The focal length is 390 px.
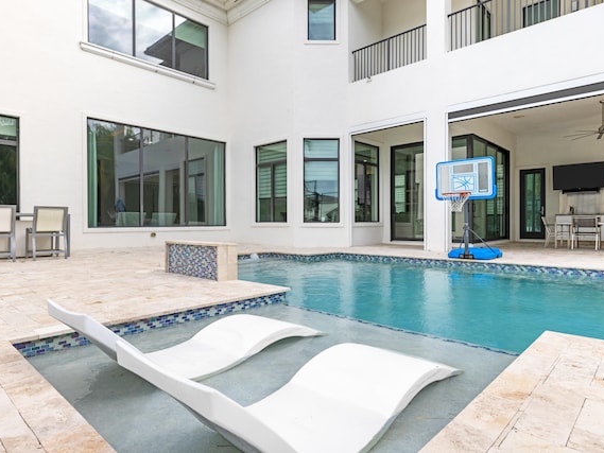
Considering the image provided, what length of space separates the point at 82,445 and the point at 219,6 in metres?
11.9

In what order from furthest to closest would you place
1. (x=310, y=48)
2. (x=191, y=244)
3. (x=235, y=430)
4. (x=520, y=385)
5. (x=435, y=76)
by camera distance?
1. (x=310, y=48)
2. (x=435, y=76)
3. (x=191, y=244)
4. (x=520, y=385)
5. (x=235, y=430)

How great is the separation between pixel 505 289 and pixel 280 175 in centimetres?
637

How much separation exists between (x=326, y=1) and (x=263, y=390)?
994 centimetres

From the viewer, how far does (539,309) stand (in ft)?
12.5

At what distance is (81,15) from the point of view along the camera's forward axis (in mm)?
8283

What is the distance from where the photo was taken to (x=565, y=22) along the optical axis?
659cm

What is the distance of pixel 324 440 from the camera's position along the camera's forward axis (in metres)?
1.48

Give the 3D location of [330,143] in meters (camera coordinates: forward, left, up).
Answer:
(9.66, -0.71, 2.05)

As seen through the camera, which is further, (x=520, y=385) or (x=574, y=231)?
(x=574, y=231)

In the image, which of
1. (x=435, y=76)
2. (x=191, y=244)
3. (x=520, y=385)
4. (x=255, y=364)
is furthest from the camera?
(x=435, y=76)

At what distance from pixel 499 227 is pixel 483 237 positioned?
1.29 metres

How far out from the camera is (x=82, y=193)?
326 inches

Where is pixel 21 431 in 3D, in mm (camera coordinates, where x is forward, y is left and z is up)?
(1273, 930, -680)

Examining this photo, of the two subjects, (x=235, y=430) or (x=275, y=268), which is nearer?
(x=235, y=430)

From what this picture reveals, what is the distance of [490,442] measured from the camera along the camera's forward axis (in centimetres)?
120

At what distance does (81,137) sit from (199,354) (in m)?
7.68

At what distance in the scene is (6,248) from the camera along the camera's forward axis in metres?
7.00

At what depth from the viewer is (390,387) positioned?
1.83 meters

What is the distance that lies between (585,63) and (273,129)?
6.47 m

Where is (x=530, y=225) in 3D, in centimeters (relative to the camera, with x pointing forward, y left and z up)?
(1151, -668, 3)

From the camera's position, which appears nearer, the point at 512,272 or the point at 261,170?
the point at 512,272

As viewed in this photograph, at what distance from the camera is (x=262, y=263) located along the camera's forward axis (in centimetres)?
759
